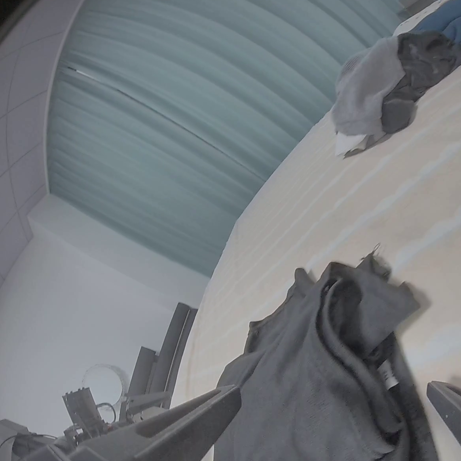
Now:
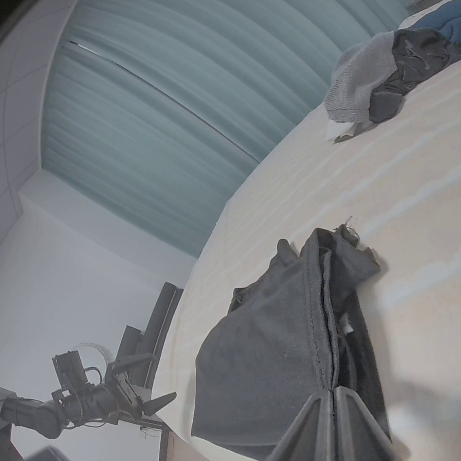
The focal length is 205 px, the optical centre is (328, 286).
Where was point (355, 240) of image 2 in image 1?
[386, 272]
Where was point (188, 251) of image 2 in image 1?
[199, 271]
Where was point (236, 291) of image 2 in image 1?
[252, 324]
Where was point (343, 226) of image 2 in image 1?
[371, 256]
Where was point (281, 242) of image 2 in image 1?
[298, 271]
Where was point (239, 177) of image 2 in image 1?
[247, 194]
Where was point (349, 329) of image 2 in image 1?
[393, 381]
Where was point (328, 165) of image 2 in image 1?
[342, 182]
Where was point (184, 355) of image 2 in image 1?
[200, 383]
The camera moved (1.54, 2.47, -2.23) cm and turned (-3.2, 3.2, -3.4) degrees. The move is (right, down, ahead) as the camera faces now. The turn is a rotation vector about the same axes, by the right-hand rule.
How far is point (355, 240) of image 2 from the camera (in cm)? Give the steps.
Match in image 1: (386, 272)
Lens distortion: small
Corrected for the turn = (386, 272) rotated by (3.2, -3.2, 3.4) degrees = (375, 264)
Disparity in y = 264 - 240 = 24 px
Pixels from centre = 264 - 286 = -22 px
Depth = (focal length * move down - pixels from centre * move ahead) / disparity = (205 * 2.47 - (-22) * (-2.23)) / 24 = (506.35 - 49.06) / 24 = 457.29 / 24 = 19.1 cm
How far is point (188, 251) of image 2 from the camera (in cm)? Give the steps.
Match in image 1: (199, 271)
Lens distortion: too large to triangulate
Depth by eye ~ 232.0 cm
